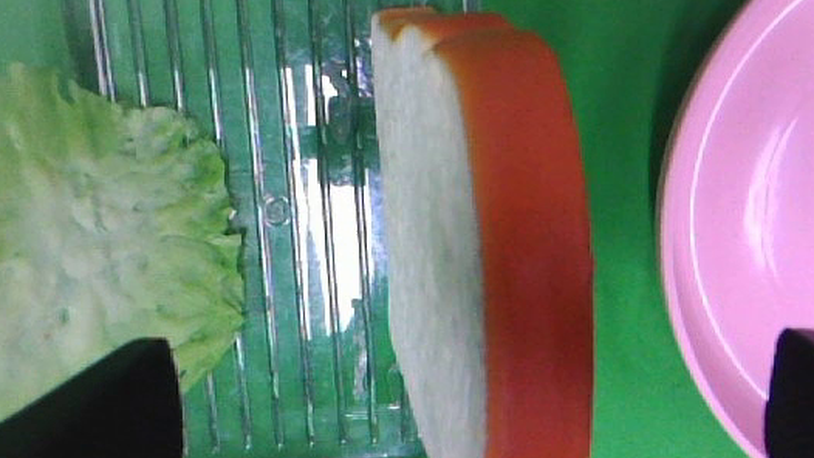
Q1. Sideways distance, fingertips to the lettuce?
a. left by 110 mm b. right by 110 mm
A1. a

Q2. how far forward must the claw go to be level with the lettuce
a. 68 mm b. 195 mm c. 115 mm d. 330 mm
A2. c

